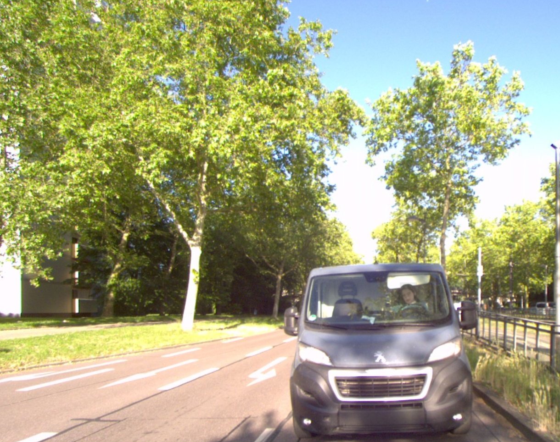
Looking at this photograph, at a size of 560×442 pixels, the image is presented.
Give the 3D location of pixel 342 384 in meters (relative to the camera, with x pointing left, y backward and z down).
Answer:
(-0.60, -3.89, 1.60)

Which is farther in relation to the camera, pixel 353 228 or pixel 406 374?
pixel 353 228

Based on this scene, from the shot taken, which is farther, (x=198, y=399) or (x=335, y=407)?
(x=198, y=399)

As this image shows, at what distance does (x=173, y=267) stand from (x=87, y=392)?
33519 millimetres

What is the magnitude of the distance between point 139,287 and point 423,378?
3695 cm

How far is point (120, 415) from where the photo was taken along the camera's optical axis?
23.7 ft

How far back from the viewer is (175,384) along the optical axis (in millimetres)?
9914

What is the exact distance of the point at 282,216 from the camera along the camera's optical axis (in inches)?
1155

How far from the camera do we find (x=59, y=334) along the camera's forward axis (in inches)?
793

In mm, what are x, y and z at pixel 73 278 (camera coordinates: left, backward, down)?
(16966, -39005, 5148)

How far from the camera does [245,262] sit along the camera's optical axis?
186 ft

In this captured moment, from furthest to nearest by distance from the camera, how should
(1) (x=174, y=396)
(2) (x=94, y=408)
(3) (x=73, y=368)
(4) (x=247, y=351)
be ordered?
1. (4) (x=247, y=351)
2. (3) (x=73, y=368)
3. (1) (x=174, y=396)
4. (2) (x=94, y=408)

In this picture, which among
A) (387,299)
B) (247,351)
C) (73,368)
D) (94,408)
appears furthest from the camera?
(247,351)

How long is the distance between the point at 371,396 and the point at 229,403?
445 centimetres

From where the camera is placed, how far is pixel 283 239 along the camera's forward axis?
41.4 metres

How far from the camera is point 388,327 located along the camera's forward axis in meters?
4.74

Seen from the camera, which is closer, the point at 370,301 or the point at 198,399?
the point at 370,301

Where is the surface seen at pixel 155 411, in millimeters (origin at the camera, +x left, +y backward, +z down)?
(2155, -7292, 3296)

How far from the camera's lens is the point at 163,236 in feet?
145

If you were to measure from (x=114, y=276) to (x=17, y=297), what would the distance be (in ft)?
34.6

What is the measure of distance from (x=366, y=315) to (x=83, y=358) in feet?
39.3

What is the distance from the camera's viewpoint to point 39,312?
40965 millimetres

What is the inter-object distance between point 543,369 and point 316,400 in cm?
663
